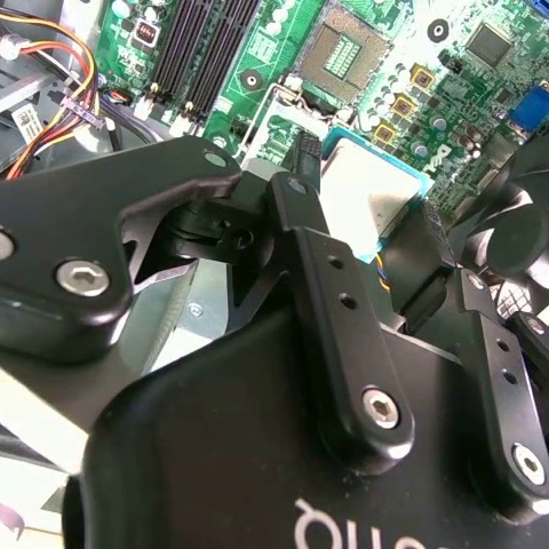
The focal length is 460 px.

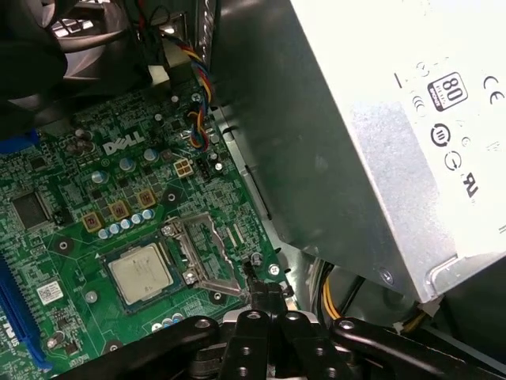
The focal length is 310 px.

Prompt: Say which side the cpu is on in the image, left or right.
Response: left

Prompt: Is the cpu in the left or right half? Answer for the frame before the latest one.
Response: right

